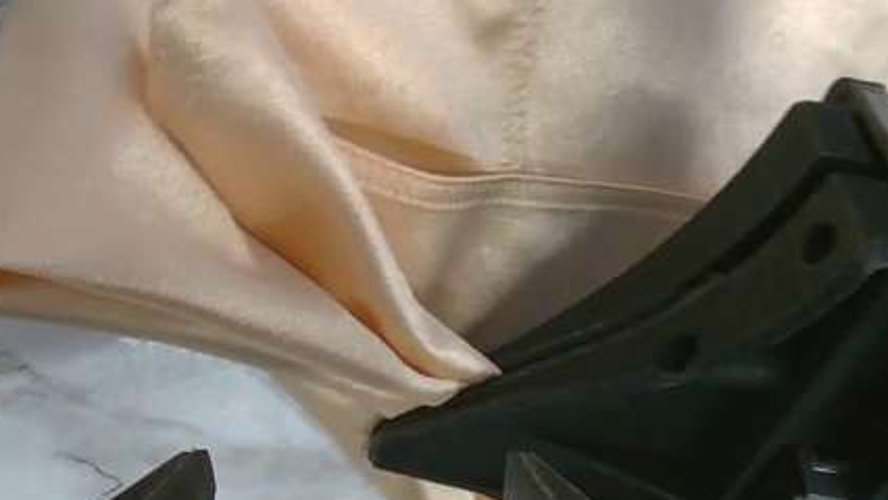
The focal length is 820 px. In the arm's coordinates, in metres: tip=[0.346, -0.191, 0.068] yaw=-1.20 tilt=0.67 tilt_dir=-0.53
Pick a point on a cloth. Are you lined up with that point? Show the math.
Cloth: pixel (355, 132)
Where the gripper would land, going straight down: (243, 362)
Offset right in the image: about 0.028 m
Offset up in the image: about 0.050 m
Image right, in the arm's axes = (cos(yaw), sin(yaw)) = (cos(-1.20), sin(-1.20)) = (0.362, -0.932)
Image up, in the arm's axes = (-sin(yaw), cos(yaw)) = (0.932, 0.362)
Move = offset right * image right + offset up * image up = 0.028 * (0.362, -0.932) + 0.050 * (0.932, 0.362) = (0.057, -0.008) m
Target = tip + move = (0.346, -0.191) + (0.057, -0.008) = (0.403, -0.199) m
Distance to move = sqrt(0.057^2 + (-0.008)^2) = 0.058 m
Lined up (within 0.02 m)? 0.058 >= 0.02, so no
